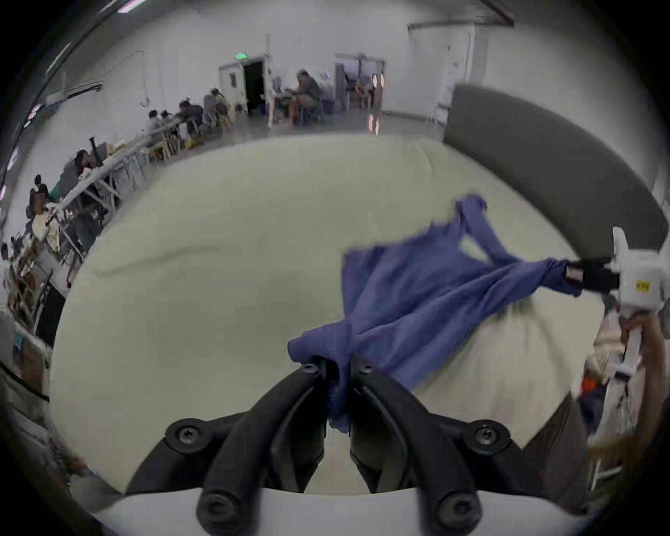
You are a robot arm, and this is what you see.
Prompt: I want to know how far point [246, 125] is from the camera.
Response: Roughly 3.957 m from the viewpoint.

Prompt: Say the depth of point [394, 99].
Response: 5.145 m or so.

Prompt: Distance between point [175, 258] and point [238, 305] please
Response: I get 0.227 m.

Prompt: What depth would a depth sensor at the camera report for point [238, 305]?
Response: About 0.289 m from the camera.

